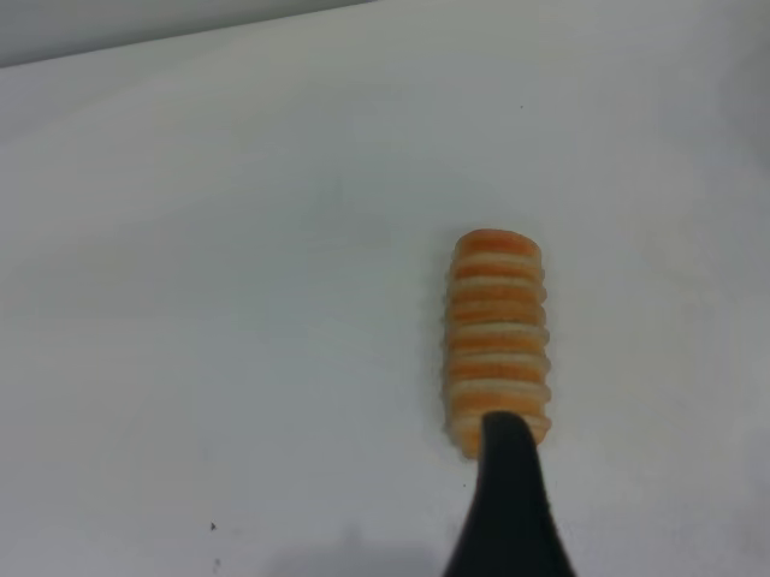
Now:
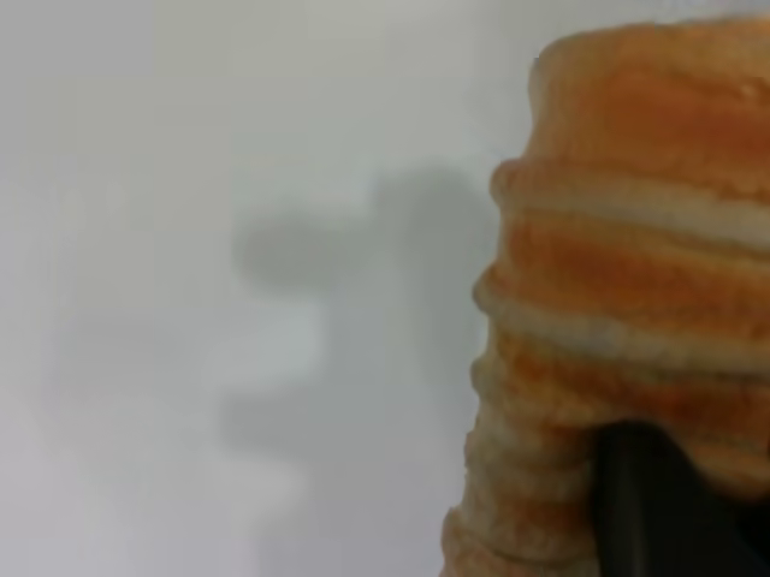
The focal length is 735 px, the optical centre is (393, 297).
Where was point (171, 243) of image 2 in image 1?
[380, 182]
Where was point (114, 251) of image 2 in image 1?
[348, 180]
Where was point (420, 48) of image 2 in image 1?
[545, 109]
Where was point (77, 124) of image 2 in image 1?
[347, 113]
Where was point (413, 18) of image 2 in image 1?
[543, 94]
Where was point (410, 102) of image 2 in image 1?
[534, 135]
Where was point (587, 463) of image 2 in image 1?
moved
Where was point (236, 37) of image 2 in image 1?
[443, 87]
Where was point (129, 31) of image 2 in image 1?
[387, 74]
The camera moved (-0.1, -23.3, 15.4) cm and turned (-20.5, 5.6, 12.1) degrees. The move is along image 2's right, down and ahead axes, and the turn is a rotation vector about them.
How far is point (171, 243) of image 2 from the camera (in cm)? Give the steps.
Match in image 1: (380, 182)
Lens distortion: small
Corrected for the turn = (380, 182) rotated by (20.5, -5.6, -12.1) degrees = (243, -103)
Disparity in y = -103 - 243 = -346 px
Pixels from centre = -103 - 297 = -400 px
Depth = (focal length * move down - pixels from centre * move ahead) / disparity = (735 * (-23.3) - (-400) * 15.4) / (-346) = (-17125.5 - (-6160)) / (-346) = -10965.5 / (-346) = 31.7 cm
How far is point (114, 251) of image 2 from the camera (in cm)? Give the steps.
Match in image 1: (348, 180)
Lens distortion: small
Corrected for the turn = (348, 180) rotated by (20.5, -5.6, -12.1) degrees = (206, -98)
Disparity in y = -98 - 251 = -349 px
Pixels from centre = -98 - 297 = -395 px
Depth = (focal length * move down - pixels from centre * move ahead) / disparity = (735 * (-23.3) - (-395) * 15.4) / (-349) = (-17125.5 - (-6083)) / (-349) = -11042.5 / (-349) = 31.6 cm
